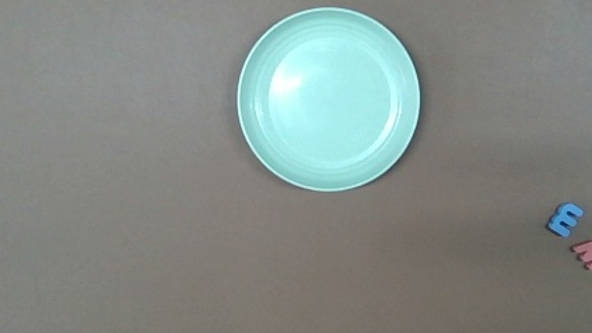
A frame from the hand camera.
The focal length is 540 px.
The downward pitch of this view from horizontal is 82 deg.
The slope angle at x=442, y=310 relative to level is 0 deg.
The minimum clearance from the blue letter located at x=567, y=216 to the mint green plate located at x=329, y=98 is 19 cm.
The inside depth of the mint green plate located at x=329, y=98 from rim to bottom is 2 cm.
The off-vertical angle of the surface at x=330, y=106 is 89 deg.
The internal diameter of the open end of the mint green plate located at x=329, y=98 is 19 cm.
